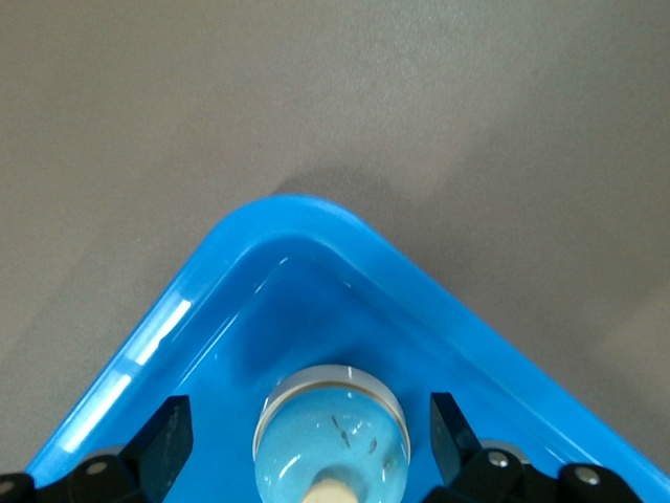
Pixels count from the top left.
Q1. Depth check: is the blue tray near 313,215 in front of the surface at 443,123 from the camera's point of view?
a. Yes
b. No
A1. a

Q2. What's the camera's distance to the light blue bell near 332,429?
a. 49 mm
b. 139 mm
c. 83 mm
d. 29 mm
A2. b

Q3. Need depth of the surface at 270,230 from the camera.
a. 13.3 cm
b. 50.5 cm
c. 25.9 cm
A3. a

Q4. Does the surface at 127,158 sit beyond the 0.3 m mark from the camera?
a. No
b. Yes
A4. a

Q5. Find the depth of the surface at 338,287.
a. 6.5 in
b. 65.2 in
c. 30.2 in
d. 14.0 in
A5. a

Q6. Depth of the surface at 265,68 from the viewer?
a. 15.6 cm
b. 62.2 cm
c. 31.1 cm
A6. a

